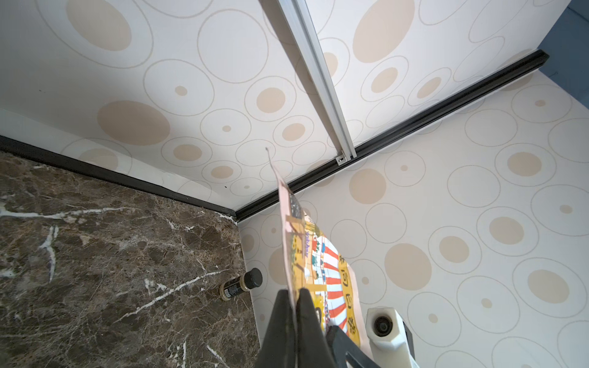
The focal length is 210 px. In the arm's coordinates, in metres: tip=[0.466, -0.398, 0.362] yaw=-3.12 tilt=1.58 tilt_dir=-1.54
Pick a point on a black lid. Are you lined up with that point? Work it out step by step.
Black lid: pixel (252, 279)
Where the gripper would land if it went straight down: below the image
Gap right in the image ~ 0.223 m
Gap up in the image ~ 0.272 m
Image right, in the arm's axes = (cos(yaw), sin(yaw)) = (cos(-3.12), sin(-3.12)) = (-1.000, -0.022)
Image up, in the arm's axes = (-sin(yaw), cos(yaw)) = (0.022, -1.000)
Move = gap right * image right + gap up * image up = 0.223 * (-1.000, -0.022) + 0.272 * (0.022, -1.000) = (-0.217, -0.277) m
New position = tip + move = (0.466, -0.398) + (-0.217, -0.277) = (0.249, -0.675) m
Distance to move = sqrt((-0.217)**2 + (-0.277)**2) = 0.352 m
Lined up (within 0.02 m)? 0.352 >= 0.02, so no
